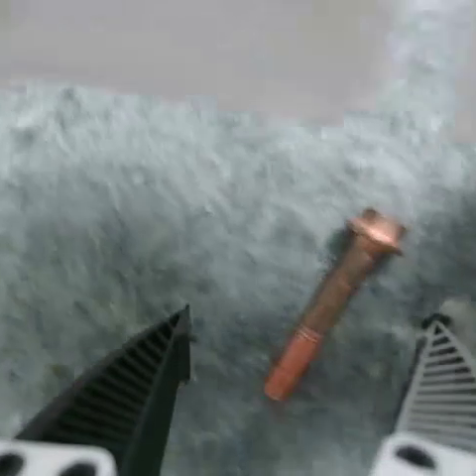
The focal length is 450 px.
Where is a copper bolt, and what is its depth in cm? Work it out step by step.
Location: (333, 297)
Edge pixels: (269, 372), (390, 217)
Apparent size = √((390 - 269)² + (372 - 217)²) = 197 px
Actual size ≈ 6.7 cm
Depth = focal length · actual size / apparent size = 450 · 6.7 / 197 = 15.3 cm
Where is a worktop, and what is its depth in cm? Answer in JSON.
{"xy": [98, 218], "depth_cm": 16.8}
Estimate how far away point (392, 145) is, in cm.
14.3
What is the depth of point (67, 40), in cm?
16.7
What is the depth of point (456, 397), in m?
0.08
